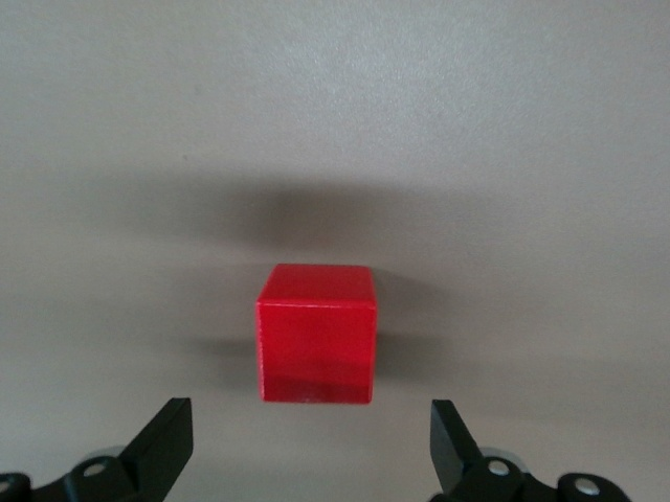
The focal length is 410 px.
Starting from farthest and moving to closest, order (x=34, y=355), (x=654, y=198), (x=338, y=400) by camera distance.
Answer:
1. (x=34, y=355)
2. (x=654, y=198)
3. (x=338, y=400)

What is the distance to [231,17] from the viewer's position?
176mm

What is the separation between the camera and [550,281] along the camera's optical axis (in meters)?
0.21

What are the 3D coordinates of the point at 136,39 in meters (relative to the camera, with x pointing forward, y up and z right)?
(0.179, 0.096, -0.090)

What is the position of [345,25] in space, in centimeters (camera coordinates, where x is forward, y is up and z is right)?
(17.7, 10.1, 0.3)

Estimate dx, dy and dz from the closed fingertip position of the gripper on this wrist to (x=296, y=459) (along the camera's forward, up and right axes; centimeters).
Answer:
(7.3, -5.8, -1.4)

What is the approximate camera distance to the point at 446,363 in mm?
220

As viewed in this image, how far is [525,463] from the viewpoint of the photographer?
236mm

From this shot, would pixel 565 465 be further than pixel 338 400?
Yes

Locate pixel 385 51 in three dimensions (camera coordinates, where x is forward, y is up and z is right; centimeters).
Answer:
(17.9, 9.1, 2.1)

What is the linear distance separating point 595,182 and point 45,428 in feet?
1.07

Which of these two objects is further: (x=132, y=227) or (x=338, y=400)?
(x=132, y=227)

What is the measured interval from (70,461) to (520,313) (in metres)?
0.27

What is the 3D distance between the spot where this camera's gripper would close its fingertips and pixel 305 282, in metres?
0.05

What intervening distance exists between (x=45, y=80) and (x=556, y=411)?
310 mm

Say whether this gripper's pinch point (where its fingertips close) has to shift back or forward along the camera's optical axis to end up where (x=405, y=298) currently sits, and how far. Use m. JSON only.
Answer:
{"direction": "forward", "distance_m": 0.046}

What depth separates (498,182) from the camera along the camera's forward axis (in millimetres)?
194

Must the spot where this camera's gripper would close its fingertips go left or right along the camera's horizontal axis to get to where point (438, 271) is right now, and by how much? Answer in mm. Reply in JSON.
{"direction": "right", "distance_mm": 61}

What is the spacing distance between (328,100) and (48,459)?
26.1cm

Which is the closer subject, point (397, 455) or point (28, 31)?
point (28, 31)

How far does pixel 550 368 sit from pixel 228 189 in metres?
0.20

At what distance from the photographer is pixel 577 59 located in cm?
17.9

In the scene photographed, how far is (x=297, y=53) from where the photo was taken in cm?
18.0

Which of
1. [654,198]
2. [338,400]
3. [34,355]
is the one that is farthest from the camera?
[34,355]

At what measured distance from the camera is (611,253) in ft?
0.67

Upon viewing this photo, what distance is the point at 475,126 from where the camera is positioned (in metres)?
0.19

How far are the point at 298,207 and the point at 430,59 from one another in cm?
9.0
